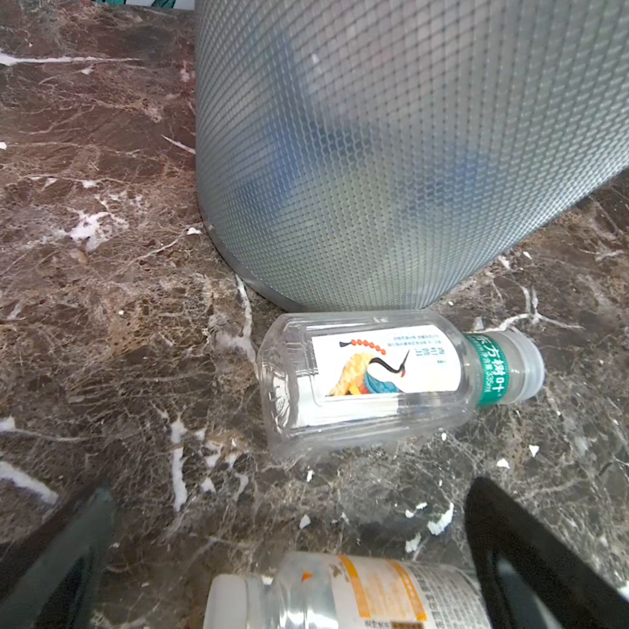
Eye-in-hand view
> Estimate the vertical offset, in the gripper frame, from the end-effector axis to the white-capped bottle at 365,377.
down: 0.9 inches
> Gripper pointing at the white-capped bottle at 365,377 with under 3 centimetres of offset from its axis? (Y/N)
N
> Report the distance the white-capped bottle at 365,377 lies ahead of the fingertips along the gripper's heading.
2.8 inches
